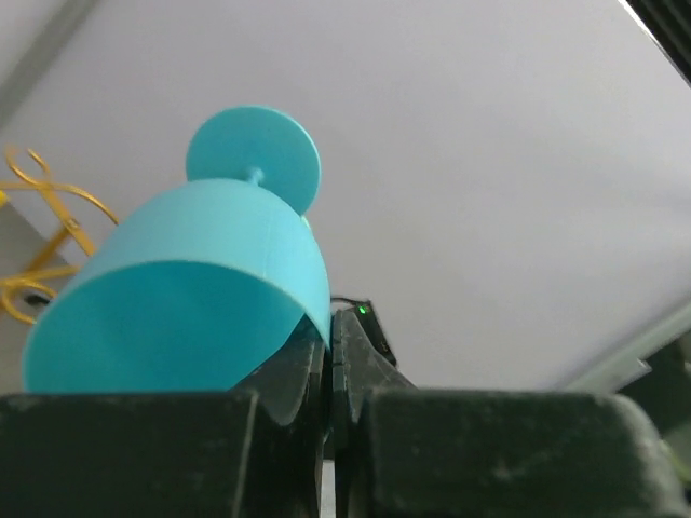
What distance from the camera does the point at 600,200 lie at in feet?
2.419

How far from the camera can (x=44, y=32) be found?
732 millimetres

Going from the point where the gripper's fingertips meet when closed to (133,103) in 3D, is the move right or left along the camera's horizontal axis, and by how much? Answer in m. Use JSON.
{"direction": "left", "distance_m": 0.352}

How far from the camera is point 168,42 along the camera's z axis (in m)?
0.746

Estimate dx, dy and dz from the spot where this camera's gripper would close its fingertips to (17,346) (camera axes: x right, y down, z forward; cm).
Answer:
(-44.3, 10.2, 47.4)

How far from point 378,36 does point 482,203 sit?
0.306 m

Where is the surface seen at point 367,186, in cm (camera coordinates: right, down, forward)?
(3.6, -12.0, 77.0)

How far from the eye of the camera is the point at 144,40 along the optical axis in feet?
2.454

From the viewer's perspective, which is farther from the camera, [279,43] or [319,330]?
[279,43]

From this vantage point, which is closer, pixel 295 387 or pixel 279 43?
pixel 295 387

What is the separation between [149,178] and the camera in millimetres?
804

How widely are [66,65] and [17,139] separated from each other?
16.4 cm

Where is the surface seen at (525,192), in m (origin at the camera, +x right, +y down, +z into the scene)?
(0.285, -0.105, 0.745)

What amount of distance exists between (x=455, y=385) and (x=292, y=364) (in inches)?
31.47

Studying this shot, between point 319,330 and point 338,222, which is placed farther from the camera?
point 338,222

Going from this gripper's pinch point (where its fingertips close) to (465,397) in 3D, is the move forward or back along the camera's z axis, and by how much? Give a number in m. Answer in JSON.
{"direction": "back", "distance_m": 0.115}

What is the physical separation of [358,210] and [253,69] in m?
0.284

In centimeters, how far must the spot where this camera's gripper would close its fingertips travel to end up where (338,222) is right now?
64.6

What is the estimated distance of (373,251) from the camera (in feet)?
2.609

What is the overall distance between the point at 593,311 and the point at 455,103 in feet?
1.353

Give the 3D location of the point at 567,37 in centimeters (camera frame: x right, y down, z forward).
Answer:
(32.5, -32.6, 68.7)

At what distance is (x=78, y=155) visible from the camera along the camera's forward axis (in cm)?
80.3

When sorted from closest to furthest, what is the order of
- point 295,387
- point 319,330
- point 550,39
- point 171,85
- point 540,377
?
point 295,387 → point 319,330 → point 550,39 → point 171,85 → point 540,377

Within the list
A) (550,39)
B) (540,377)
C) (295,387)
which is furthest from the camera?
(540,377)

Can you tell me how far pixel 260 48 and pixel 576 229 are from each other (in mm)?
580

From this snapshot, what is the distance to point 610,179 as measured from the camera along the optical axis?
2.390 ft

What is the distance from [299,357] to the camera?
98 mm
